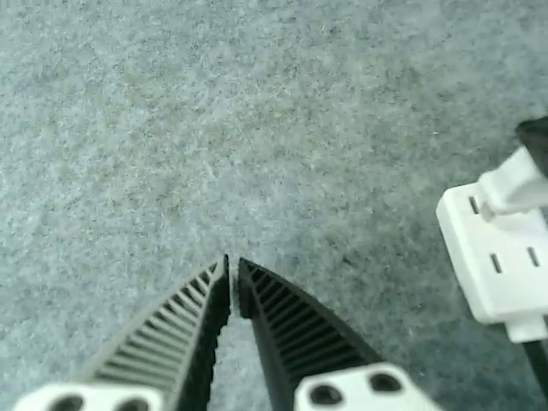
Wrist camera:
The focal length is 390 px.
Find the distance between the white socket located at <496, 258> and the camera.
about 133 mm
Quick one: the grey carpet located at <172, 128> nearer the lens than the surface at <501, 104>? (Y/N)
N
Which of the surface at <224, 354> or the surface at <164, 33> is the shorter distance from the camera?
the surface at <224, 354>
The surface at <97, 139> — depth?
about 219 mm
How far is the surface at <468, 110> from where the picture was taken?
about 173 mm
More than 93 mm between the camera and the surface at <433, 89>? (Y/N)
Y
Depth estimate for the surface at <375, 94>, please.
about 187 mm
